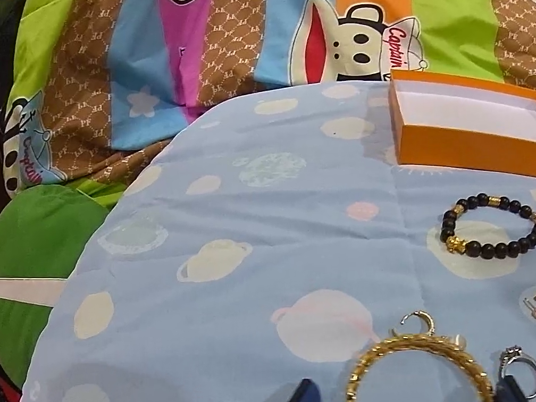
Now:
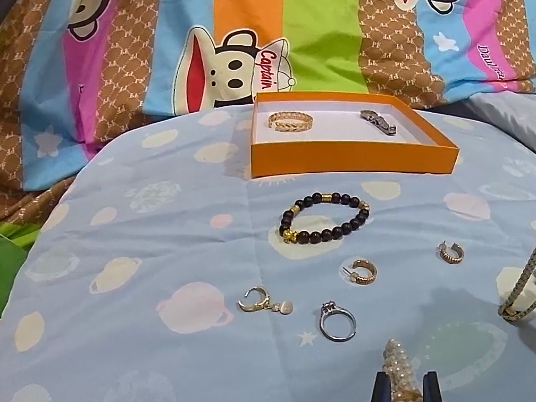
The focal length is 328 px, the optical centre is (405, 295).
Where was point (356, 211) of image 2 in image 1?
[529, 224]
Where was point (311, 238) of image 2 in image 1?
[483, 251]
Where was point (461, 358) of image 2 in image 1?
out of view
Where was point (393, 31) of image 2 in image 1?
[529, 24]
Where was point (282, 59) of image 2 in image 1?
[413, 39]
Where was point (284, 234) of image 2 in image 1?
[448, 240]
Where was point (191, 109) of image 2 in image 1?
[310, 80]
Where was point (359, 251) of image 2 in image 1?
out of view
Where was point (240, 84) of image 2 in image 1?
[366, 59]
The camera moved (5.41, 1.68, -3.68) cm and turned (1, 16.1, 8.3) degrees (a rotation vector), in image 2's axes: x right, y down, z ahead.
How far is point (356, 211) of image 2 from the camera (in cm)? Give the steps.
Match in image 1: (529, 224)
Lens distortion: too large to triangulate
Estimated depth ~ 25.2 cm
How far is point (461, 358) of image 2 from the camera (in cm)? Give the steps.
Match in image 1: out of view, so can't triangulate
Estimated depth ~ 18.1 cm
